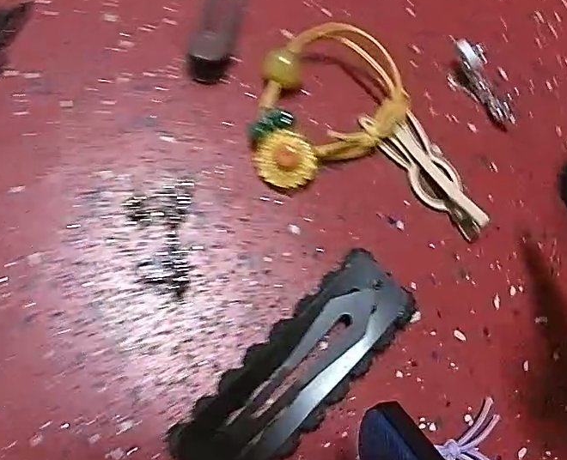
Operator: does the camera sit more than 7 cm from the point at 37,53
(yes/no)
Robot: Yes
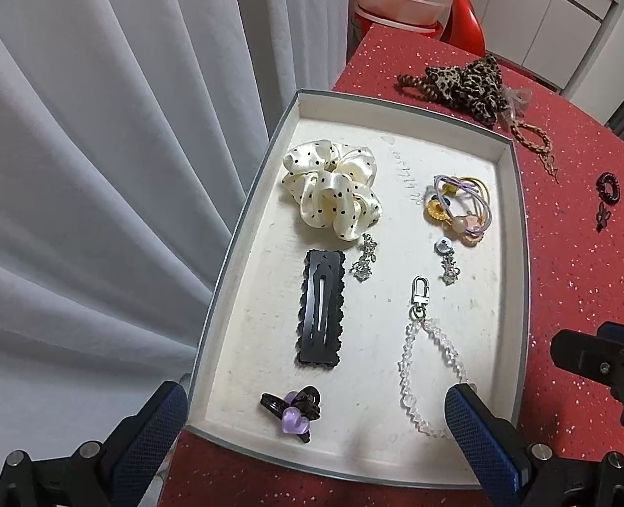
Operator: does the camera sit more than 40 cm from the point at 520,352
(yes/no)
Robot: No
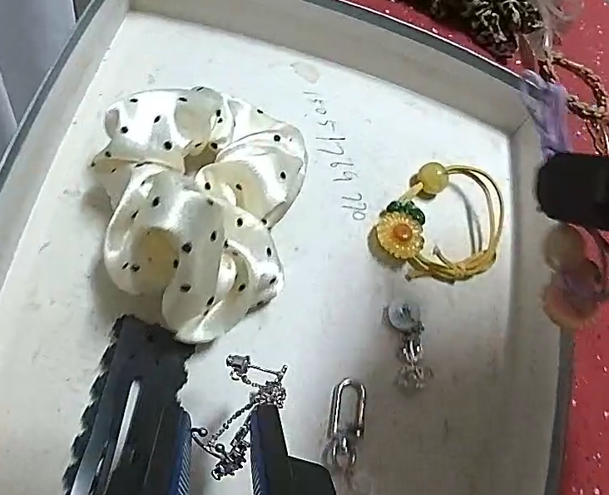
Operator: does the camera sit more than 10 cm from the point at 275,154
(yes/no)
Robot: Yes
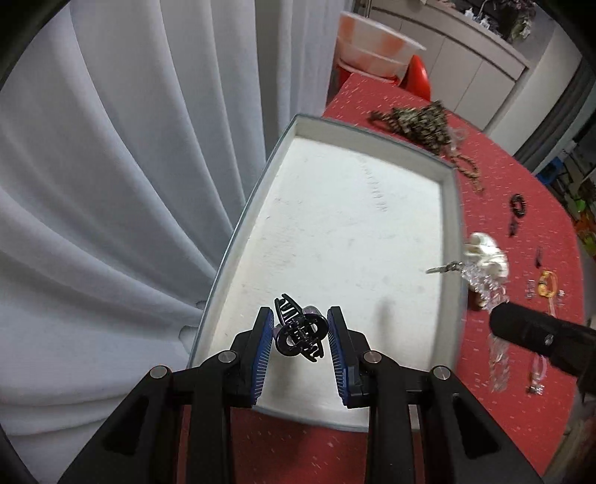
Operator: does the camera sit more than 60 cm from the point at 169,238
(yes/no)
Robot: No
